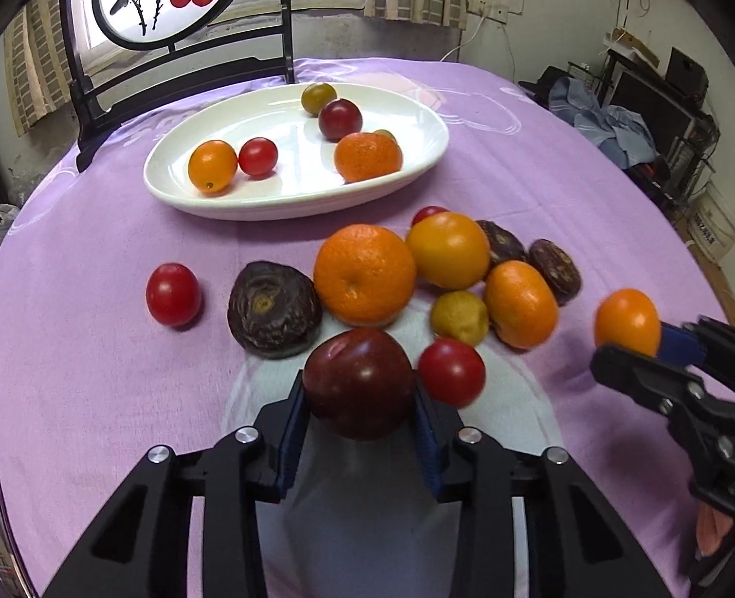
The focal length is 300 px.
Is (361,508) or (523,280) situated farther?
(523,280)

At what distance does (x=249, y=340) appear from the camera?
0.120 metres

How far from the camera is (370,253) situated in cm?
11.8

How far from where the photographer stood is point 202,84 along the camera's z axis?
308 millimetres

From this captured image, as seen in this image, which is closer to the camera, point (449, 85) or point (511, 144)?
point (511, 144)

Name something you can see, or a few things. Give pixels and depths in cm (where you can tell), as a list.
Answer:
- dark plum (358, 382): 9.1 cm
- white plate (424, 155)

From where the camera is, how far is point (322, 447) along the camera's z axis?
4.37 inches

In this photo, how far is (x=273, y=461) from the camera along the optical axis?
7.0cm

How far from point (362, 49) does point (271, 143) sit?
38.32 inches

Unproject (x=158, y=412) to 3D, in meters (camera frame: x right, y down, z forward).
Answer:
(-0.099, 0.054, 0.110)

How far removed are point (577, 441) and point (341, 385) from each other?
0.414ft

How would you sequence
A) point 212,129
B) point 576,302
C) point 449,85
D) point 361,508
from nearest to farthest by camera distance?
point 361,508
point 576,302
point 212,129
point 449,85

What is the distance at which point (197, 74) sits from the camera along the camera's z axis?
29.6 centimetres

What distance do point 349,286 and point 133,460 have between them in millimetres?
134

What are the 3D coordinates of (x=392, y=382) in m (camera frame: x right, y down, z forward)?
(0.008, 0.027, 0.094)

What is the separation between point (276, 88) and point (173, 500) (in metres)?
0.376

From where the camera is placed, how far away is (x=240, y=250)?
0.549ft

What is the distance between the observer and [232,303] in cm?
12.5
